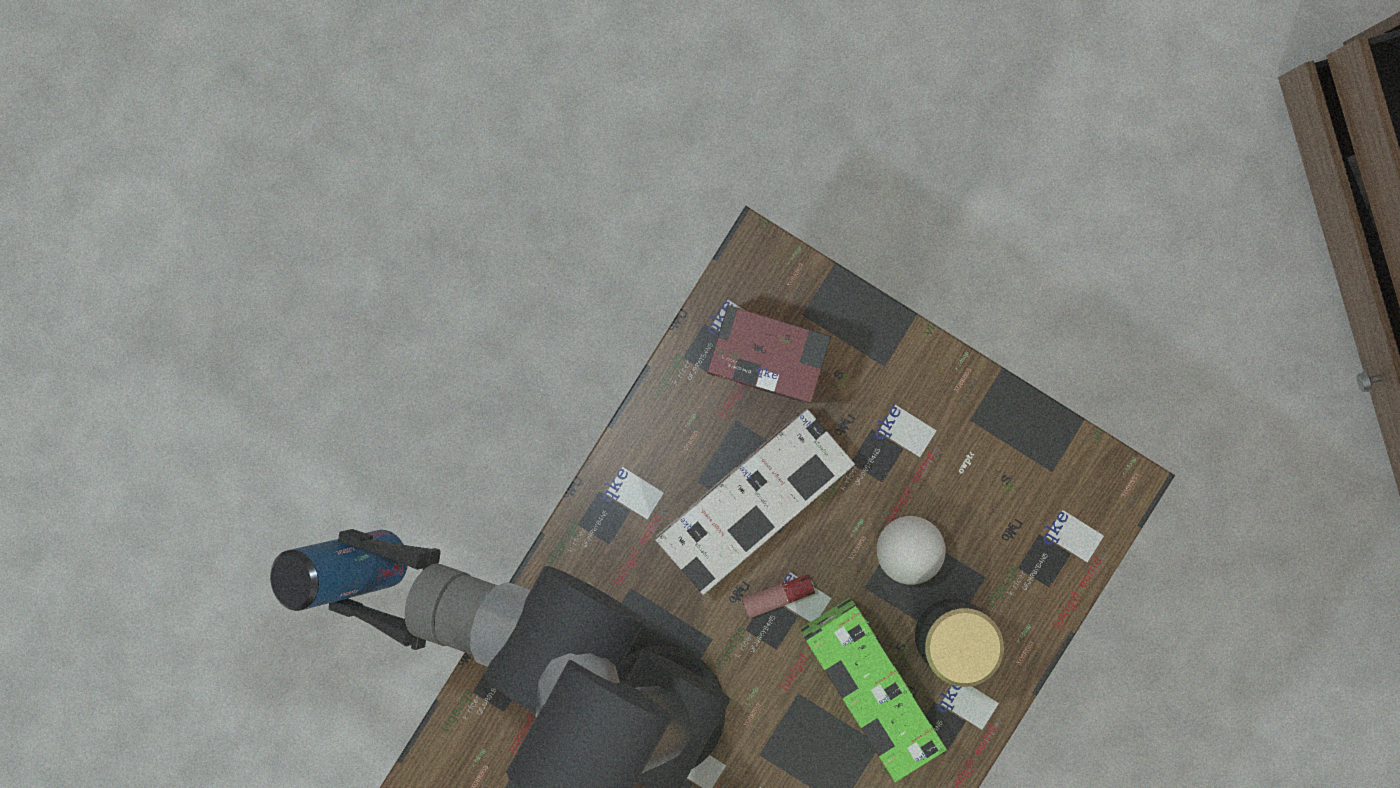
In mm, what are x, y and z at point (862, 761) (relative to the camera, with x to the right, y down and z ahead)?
(161, 364, 2181)

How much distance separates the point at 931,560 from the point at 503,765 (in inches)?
18.50

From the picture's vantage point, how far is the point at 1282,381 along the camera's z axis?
299.7 cm

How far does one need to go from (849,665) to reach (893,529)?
0.458 feet

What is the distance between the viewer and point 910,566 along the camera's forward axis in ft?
6.945

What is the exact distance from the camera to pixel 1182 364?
299.7 centimetres

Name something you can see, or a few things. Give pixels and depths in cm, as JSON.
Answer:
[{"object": "ball", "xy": [911, 550], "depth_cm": 211.4}, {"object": "can", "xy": [332, 572], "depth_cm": 189.5}]

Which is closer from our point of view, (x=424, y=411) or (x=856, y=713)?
(x=856, y=713)

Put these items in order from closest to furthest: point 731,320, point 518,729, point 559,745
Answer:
point 559,745 < point 731,320 < point 518,729

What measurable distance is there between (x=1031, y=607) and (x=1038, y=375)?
0.860 m

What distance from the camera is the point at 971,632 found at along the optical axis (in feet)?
6.793

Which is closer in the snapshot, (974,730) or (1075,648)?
(974,730)

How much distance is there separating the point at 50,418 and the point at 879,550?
136.8 cm

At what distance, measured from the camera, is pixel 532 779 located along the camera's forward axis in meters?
1.737

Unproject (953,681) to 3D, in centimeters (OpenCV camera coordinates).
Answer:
(23.8, 27.0, 207.1)

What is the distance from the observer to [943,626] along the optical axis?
2070 millimetres

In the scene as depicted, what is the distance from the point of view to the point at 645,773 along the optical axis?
2.039 meters

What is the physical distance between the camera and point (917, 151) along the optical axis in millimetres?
2996
